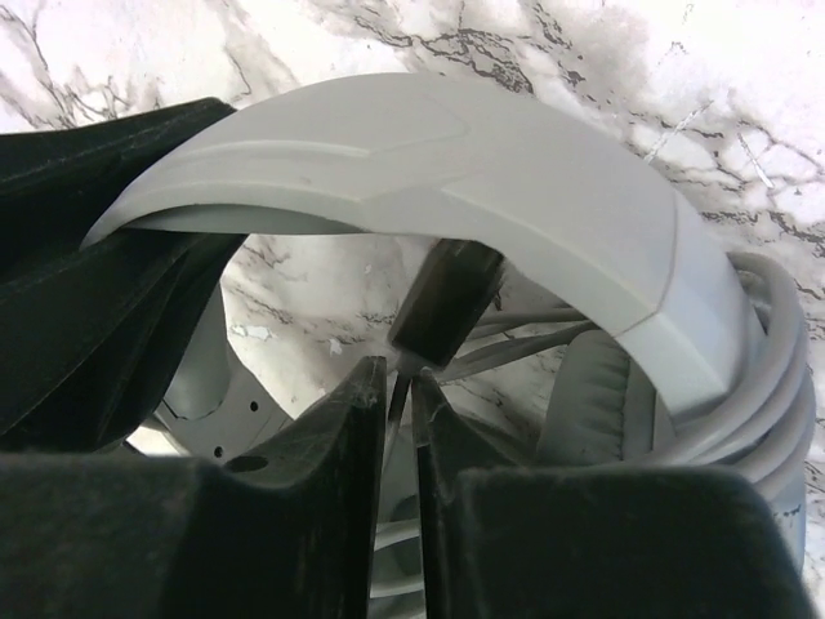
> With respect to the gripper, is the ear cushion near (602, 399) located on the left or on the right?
Right.
